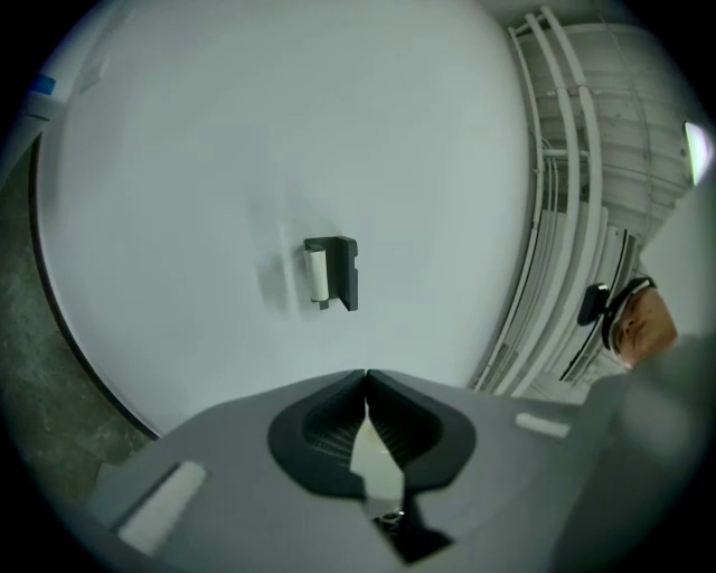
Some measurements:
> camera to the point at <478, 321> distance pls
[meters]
around 0.857 m
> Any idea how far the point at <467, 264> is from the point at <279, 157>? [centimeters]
around 73.6 cm
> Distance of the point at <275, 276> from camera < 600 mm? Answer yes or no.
yes
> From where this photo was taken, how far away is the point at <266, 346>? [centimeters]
around 42.7 cm
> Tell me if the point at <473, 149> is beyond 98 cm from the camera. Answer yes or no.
no
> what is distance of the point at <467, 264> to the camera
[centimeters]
around 63.3 cm
